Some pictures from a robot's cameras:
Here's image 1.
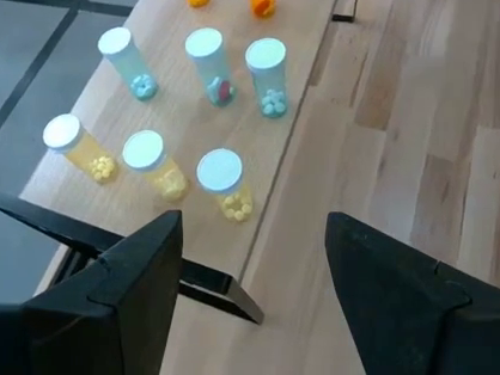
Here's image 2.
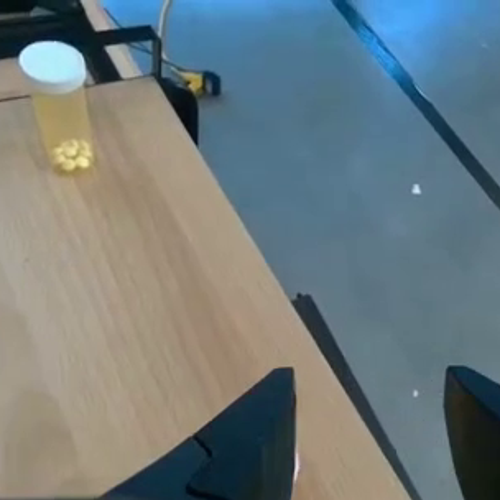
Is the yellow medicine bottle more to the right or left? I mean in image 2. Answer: left
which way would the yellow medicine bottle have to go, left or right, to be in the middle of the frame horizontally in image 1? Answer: right
